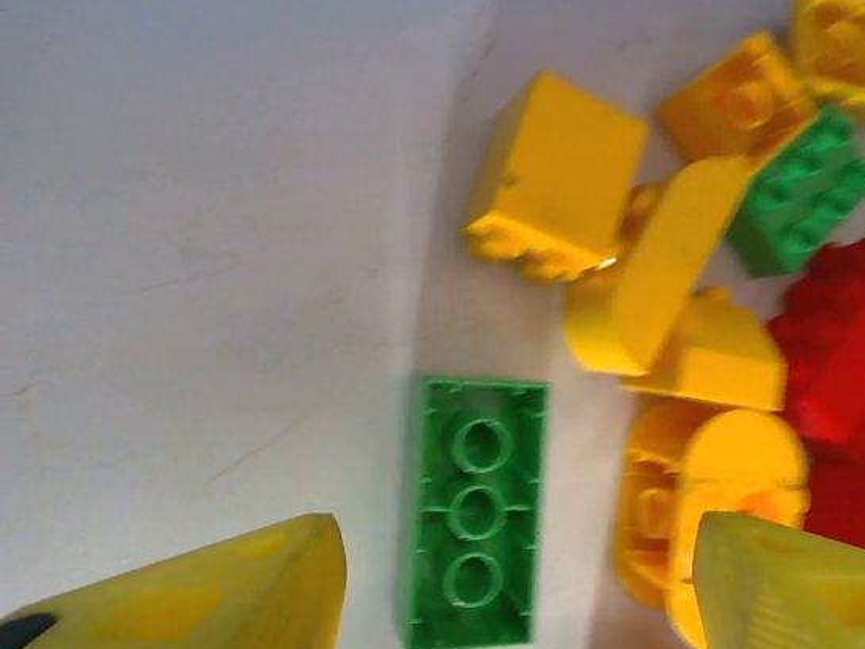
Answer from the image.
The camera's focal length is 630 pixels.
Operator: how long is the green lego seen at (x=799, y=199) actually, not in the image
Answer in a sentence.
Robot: From one end to the other, the green lego seen at (x=799, y=199) is roughly 4.9 cm.
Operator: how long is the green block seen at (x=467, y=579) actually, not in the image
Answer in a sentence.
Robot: From one end to the other, the green block seen at (x=467, y=579) is roughly 6.4 cm.
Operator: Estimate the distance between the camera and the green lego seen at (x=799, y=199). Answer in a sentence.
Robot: In this image, the depth of the green lego seen at (x=799, y=199) is roughly 18.5 cm.
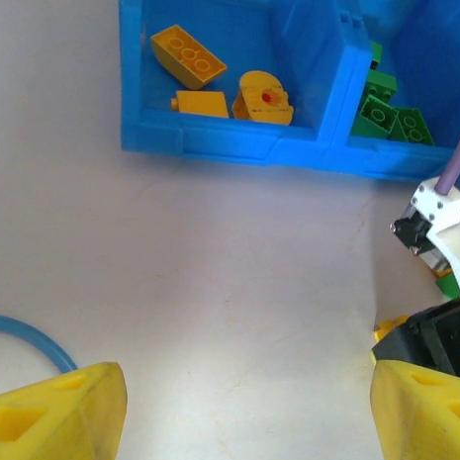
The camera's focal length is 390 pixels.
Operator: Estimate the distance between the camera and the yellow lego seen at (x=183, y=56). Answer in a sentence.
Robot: In this image, the depth of the yellow lego seen at (x=183, y=56) is roughly 33.2 cm.
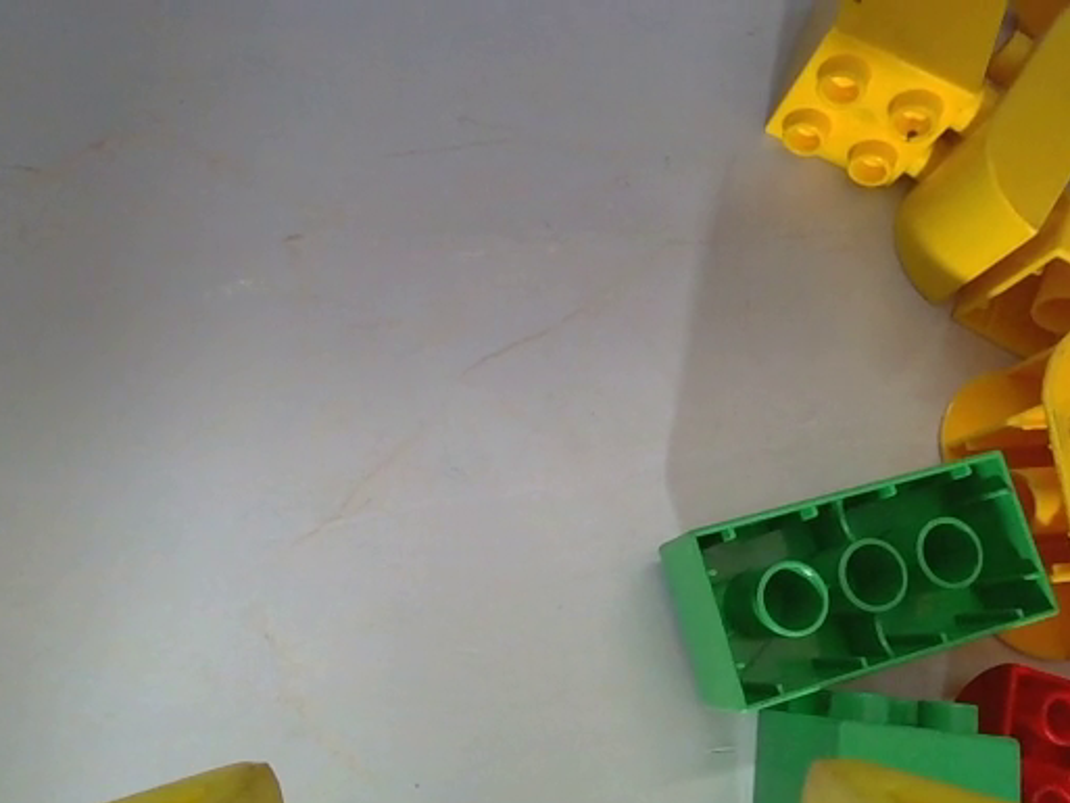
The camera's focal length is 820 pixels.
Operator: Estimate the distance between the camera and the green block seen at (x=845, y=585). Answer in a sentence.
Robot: In this image, the depth of the green block seen at (x=845, y=585) is roughly 14.4 cm.
